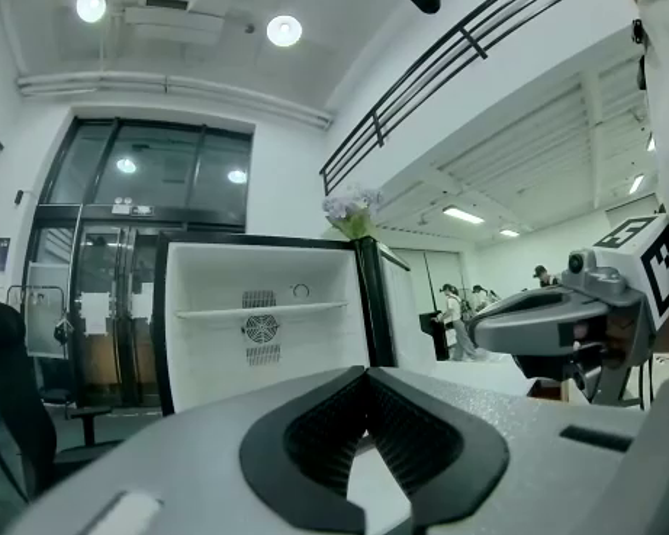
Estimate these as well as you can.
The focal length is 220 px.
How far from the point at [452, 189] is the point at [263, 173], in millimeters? 2906 millimeters
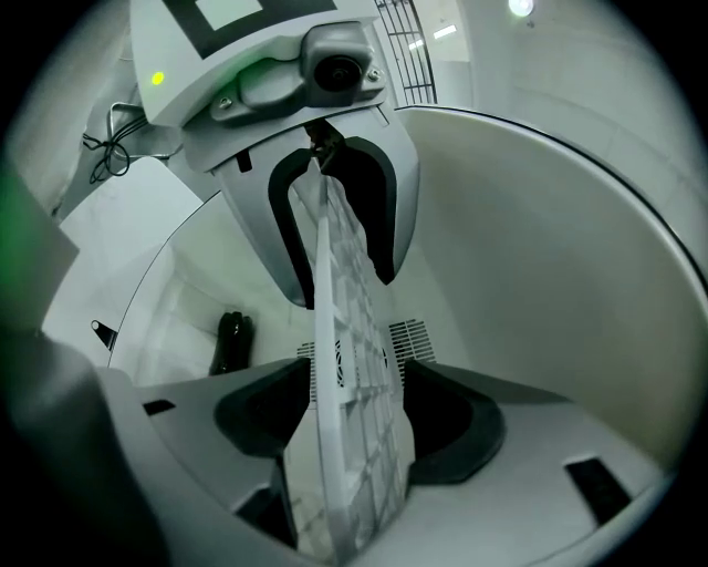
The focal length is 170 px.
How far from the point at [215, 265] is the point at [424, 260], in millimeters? 369 millimeters
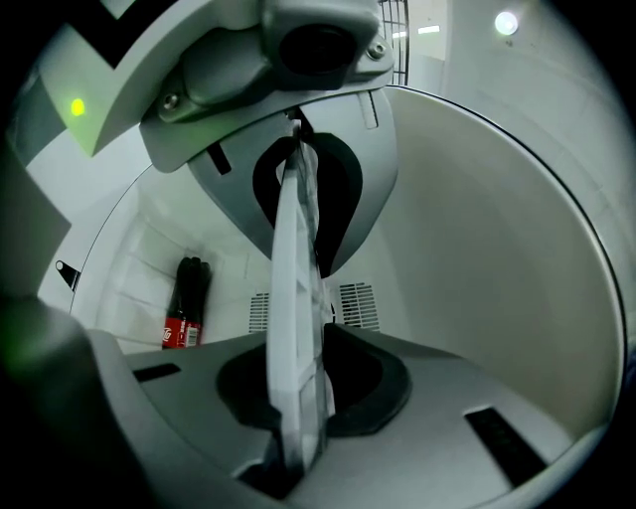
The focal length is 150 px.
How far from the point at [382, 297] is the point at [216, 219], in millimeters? 330 millimeters
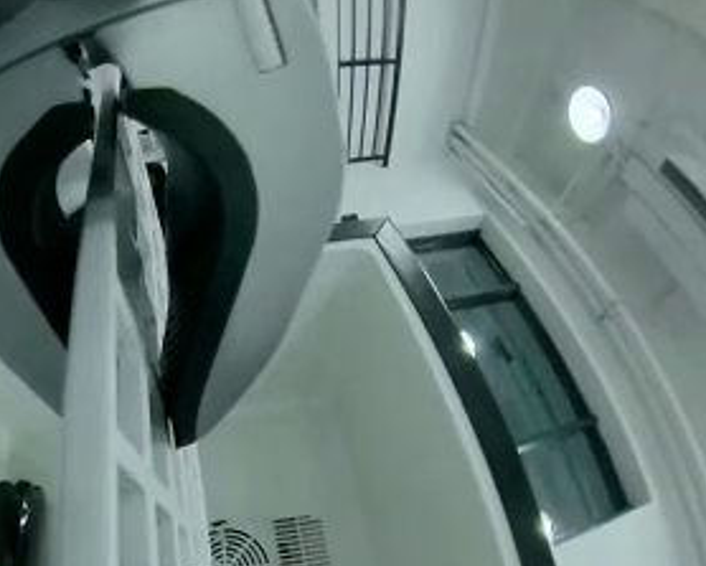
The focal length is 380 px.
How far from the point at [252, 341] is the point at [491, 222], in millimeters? 5104 millimeters
